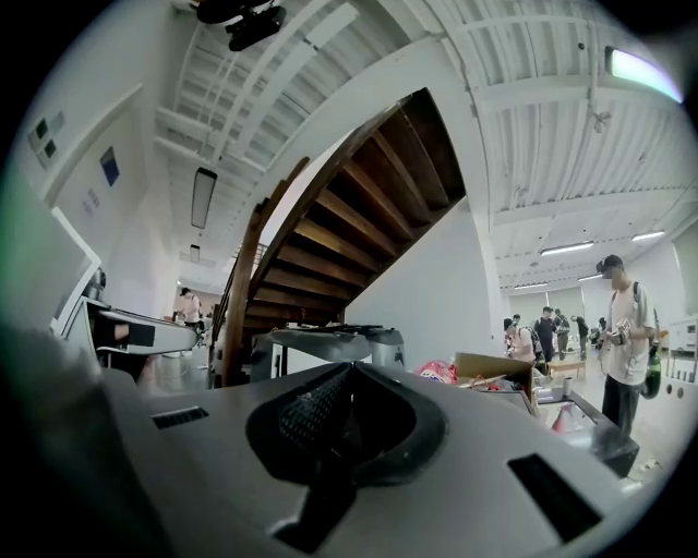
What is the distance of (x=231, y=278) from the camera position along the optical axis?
210.3cm

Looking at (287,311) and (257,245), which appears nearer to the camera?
(257,245)

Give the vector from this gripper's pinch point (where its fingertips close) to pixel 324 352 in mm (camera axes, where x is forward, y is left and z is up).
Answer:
(623, 132, -304)

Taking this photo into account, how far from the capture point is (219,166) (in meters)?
1.413

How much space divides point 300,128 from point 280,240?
0.900 metres

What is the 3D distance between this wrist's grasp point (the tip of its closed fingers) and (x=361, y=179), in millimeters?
1347

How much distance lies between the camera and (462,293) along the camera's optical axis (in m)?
1.555

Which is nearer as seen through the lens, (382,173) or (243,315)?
(382,173)

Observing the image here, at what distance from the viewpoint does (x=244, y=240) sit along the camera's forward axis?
65.92 inches

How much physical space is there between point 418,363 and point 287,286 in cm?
167.0

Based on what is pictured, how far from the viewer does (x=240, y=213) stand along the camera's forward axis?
2221 mm

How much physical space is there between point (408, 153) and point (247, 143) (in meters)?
1.353

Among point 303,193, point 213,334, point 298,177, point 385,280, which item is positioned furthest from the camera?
point 213,334

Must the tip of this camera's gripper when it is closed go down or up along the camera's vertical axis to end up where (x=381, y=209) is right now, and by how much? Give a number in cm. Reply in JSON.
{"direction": "up", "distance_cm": 67.6}

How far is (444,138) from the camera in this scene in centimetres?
109.3

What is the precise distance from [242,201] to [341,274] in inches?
72.82

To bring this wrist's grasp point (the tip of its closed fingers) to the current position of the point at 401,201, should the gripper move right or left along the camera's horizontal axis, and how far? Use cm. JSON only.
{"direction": "right", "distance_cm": 48.8}

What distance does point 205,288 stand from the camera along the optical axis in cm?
493.4

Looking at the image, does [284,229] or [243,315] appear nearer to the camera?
[284,229]

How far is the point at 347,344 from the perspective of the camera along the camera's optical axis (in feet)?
2.676

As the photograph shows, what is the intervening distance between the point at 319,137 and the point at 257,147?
78.2 cm

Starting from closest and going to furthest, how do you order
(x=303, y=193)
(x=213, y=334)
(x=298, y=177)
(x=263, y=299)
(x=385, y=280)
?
1. (x=303, y=193)
2. (x=298, y=177)
3. (x=263, y=299)
4. (x=385, y=280)
5. (x=213, y=334)

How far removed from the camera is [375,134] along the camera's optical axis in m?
0.948

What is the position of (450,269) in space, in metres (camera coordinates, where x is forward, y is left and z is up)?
(1.677, -1.076, 0.079)

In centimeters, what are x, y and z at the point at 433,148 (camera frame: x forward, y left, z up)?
(120.1, -73.0, 117.8)

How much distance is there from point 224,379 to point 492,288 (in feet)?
10.065

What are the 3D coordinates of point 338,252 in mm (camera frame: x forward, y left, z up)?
(1587, 149, 239)
